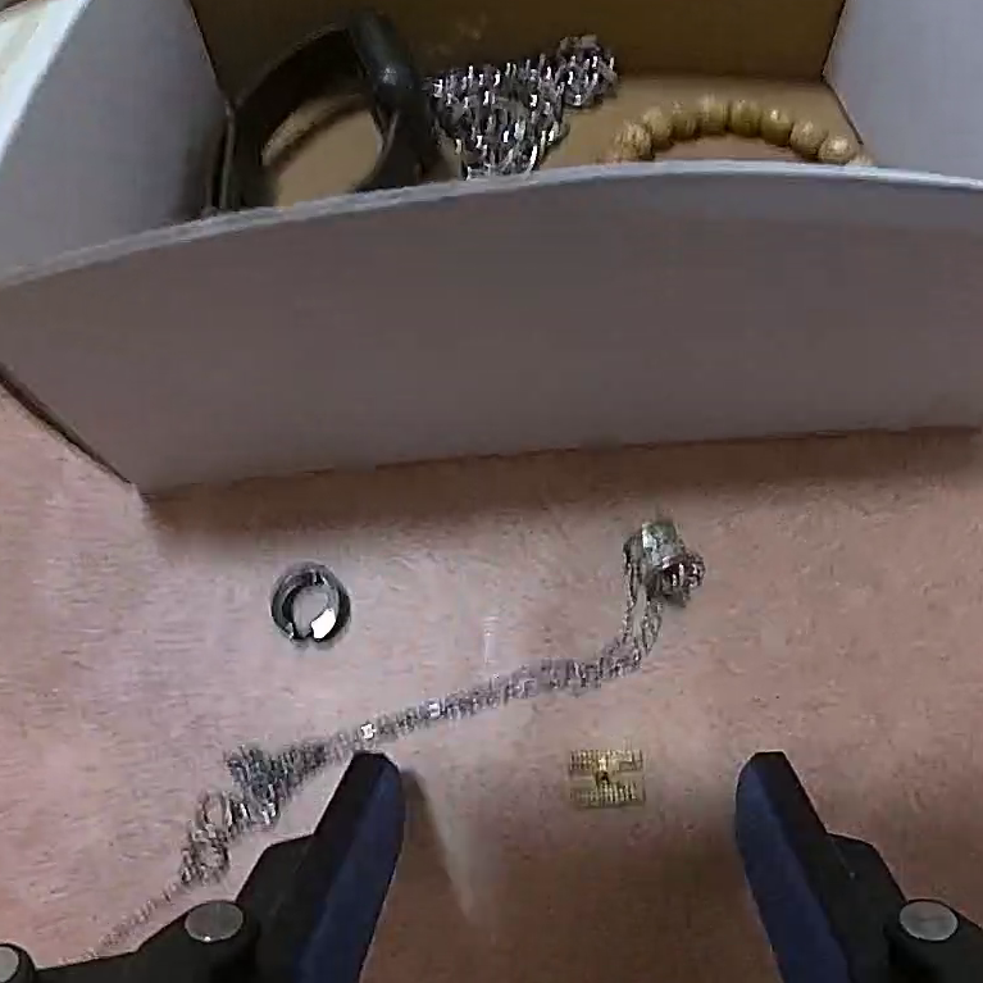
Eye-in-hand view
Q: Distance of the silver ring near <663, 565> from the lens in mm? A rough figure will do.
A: 138
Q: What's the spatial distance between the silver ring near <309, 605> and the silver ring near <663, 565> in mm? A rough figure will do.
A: 64
